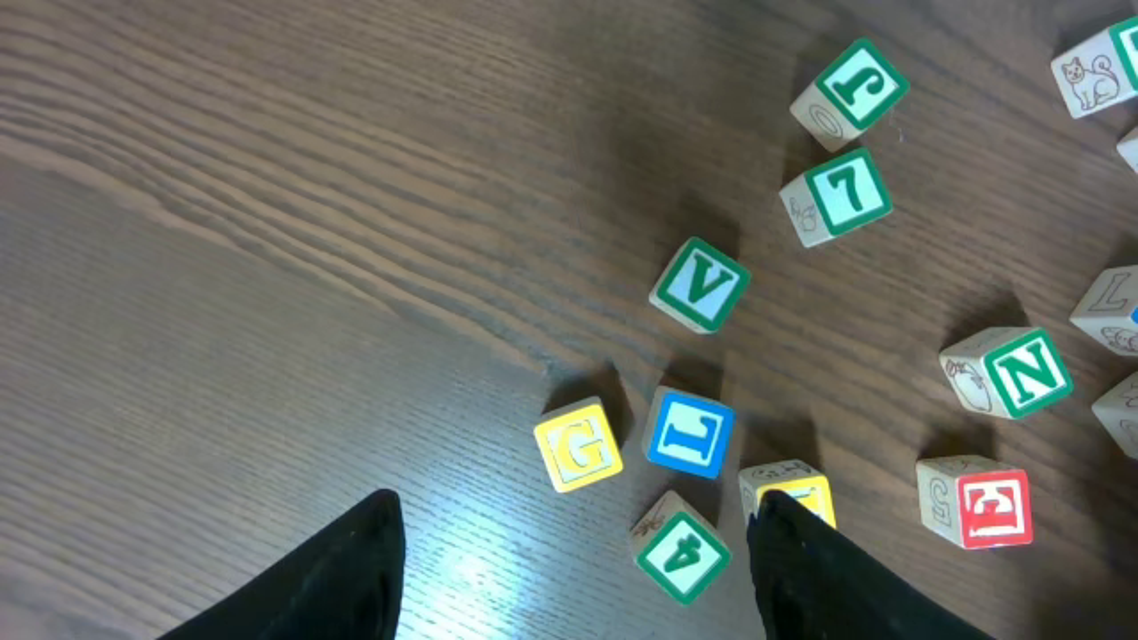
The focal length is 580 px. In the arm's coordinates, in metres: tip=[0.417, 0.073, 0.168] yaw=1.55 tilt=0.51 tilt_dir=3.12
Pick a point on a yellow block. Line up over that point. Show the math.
Yellow block: pixel (575, 434)
Where the gripper would land: (570, 420)
Gap right in the image ≈ 0.002 m
Gap up in the image ≈ -0.005 m
Image right, in the arm's axes = (cos(yaw), sin(yaw)) = (cos(1.55), sin(1.55)) = (0.021, 1.000)
Image up, in the arm's axes = (-sin(yaw), cos(yaw)) = (-1.000, 0.021)
Move = gap right · image right + gap up · image up = 0.002 · (0.021, 1.000) + (-0.005) · (-1.000, 0.021) = (0.005, 0.002) m
Target = tip + move = (0.417, 0.073) + (0.005, 0.002) = (0.422, 0.075) m
Distance to move = √(0.005² + 0.002²) = 0.005 m
Lined up already (within 0.02 m)? 0.005 < 0.02, so yes
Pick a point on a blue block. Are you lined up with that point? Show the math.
Blue block: pixel (694, 420)
Where the gripper would land: (570, 420)
Gap right in the image ≈ 0.051 m
Gap up in the image ≈ 0.001 m
Image right, in the arm's axes = (cos(yaw), sin(yaw)) = (cos(1.55), sin(1.55)) = (0.021, 1.000)
Image up, in the arm's axes = (-sin(yaw), cos(yaw)) = (-1.000, 0.021)
Move = gap right · image right + gap up · image up = 0.051 · (0.021, 1.000) + 0.001 · (-1.000, 0.021) = (0.000, 0.051) m
Target = tip + move = (0.417, 0.073) + (0.000, 0.051) = (0.417, 0.124) m
Distance to move = √(0.000² + 0.051²) = 0.051 m
Lined up (within 0.02 m)? 0.051 ≥ 0.02, so no
